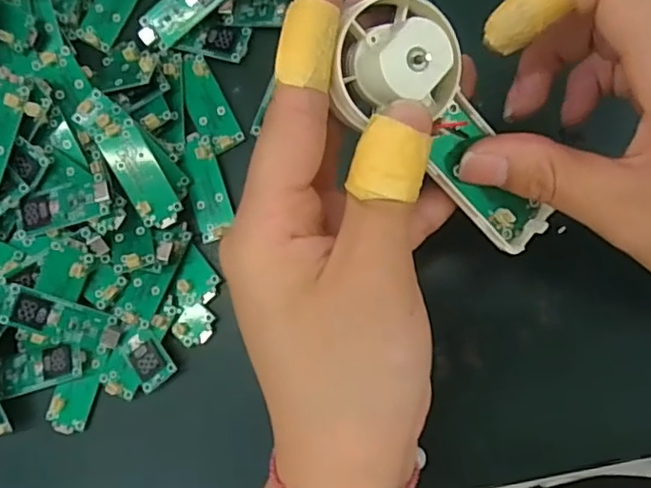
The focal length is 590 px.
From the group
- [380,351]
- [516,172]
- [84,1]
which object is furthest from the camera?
[84,1]

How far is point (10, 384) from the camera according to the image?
28.0 centimetres

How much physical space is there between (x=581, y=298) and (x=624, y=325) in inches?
0.76

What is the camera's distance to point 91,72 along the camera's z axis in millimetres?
283

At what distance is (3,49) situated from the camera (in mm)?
277

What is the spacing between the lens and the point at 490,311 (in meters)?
0.26

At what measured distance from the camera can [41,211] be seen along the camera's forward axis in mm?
261

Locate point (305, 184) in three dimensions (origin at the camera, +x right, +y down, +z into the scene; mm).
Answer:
(-6, -16, 161)

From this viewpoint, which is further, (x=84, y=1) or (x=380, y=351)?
(x=84, y=1)

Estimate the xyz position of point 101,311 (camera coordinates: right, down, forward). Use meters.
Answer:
(-0.101, 0.030, 0.269)

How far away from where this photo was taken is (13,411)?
277 millimetres

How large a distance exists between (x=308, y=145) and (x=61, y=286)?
160 mm

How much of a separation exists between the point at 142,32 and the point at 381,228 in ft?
0.59

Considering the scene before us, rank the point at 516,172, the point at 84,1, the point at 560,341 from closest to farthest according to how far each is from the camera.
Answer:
1. the point at 516,172
2. the point at 560,341
3. the point at 84,1

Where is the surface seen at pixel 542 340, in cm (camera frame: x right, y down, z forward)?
(9.1, 4.0, 25.2)

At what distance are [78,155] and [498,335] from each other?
20.2 centimetres

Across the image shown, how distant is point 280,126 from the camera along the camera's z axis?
15.5cm

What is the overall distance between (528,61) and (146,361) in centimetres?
20.1

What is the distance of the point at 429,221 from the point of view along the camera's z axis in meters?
0.20

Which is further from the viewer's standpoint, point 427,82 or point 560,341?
point 560,341

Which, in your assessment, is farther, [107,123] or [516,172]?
[107,123]

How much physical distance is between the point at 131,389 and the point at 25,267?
2.84 inches

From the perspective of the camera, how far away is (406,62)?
15.5 cm
